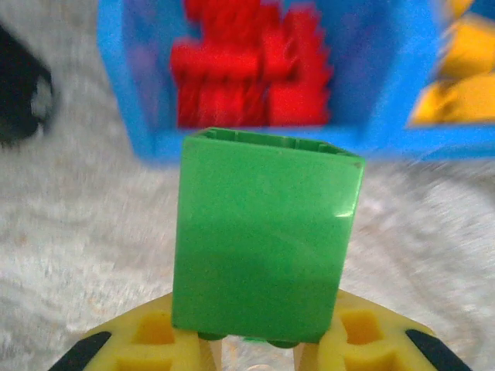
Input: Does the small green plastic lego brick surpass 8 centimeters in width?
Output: nope
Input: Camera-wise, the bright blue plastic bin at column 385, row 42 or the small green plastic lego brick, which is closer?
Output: the small green plastic lego brick
